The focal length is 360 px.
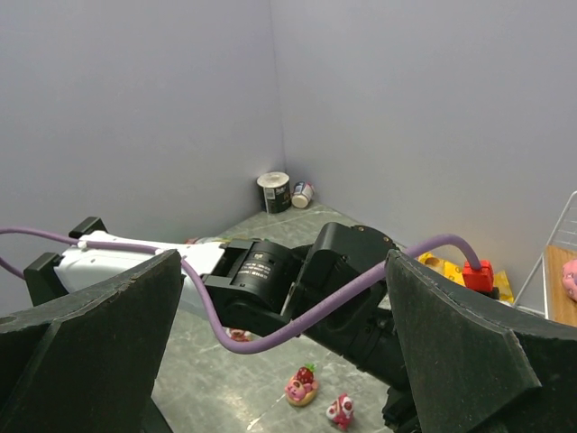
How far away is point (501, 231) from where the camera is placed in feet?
2.545

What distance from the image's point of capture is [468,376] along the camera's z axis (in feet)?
0.255

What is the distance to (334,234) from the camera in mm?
273

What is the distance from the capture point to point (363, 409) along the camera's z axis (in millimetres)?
642

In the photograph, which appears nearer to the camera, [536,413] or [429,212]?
[536,413]

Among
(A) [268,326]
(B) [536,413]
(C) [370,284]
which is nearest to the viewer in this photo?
(B) [536,413]

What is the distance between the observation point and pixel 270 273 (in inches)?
12.14

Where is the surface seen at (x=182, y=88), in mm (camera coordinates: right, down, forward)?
(-274, -306, 858)

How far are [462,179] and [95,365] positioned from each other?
0.830 m

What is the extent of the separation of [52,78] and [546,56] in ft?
2.919

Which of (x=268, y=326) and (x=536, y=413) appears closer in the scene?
(x=536, y=413)

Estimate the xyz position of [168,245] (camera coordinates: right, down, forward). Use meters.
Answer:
(-0.128, 0.031, 0.357)

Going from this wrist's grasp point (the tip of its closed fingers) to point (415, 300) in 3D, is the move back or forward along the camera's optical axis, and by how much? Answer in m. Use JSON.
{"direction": "back", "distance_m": 0.037}

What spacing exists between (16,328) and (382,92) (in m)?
0.867

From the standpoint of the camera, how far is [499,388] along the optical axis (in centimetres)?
6.5

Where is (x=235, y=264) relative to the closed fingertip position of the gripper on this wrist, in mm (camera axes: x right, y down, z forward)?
(-49, 27, 175)

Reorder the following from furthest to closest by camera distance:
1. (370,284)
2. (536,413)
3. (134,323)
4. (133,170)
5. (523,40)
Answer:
(133,170), (523,40), (370,284), (134,323), (536,413)

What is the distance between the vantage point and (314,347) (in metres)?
0.752

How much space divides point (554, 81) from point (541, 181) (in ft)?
0.602

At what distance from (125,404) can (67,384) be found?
0.031m

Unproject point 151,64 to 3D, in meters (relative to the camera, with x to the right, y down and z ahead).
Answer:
(-0.323, -0.336, 0.787)

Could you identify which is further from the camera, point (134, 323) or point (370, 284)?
point (370, 284)

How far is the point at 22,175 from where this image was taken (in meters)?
0.699

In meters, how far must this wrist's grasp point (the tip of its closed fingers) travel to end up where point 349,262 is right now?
0.117

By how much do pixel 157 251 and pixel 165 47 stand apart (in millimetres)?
631

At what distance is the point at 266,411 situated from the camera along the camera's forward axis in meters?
0.649

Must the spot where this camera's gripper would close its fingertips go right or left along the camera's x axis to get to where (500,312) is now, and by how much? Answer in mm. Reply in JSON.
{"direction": "right", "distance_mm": 53}
